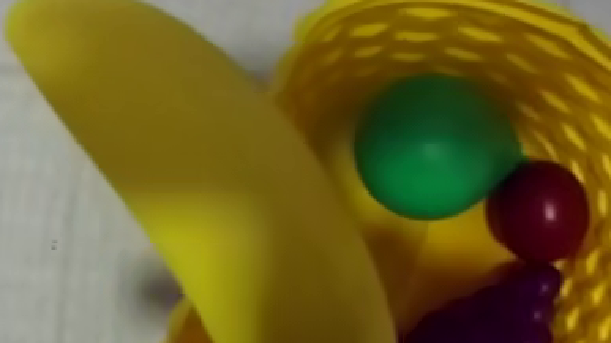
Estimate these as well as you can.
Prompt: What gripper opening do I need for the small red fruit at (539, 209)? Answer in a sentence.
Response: The width across the small red fruit at (539, 209) works out to 45 mm.

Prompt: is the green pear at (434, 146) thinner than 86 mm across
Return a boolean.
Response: True

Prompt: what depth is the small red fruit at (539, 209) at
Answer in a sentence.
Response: From where the picture was taken, the small red fruit at (539, 209) is about 260 mm away.

